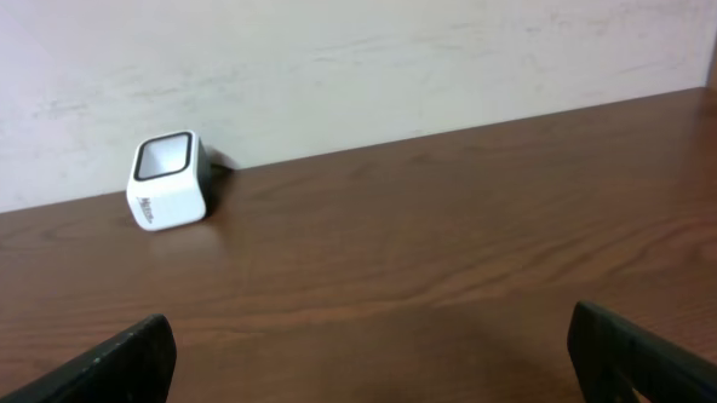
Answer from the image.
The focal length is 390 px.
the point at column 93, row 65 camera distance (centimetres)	53.0
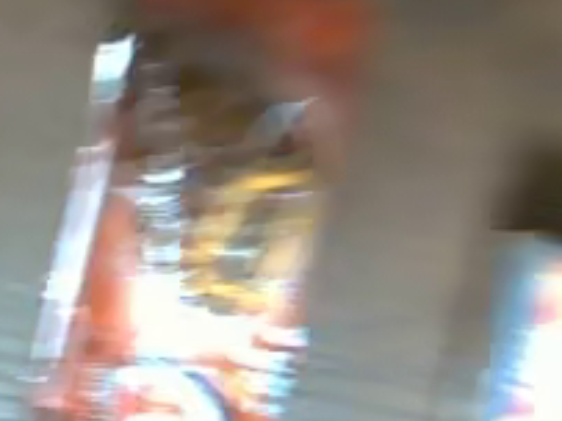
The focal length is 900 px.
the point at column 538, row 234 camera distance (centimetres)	19.6
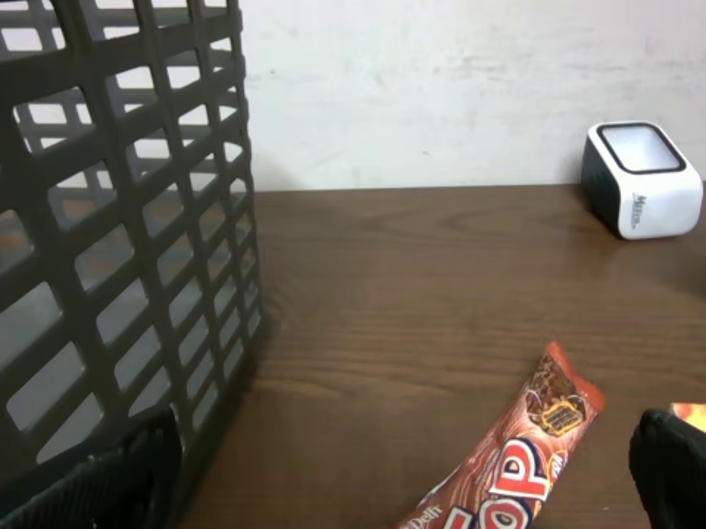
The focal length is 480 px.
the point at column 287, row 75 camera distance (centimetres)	55.0
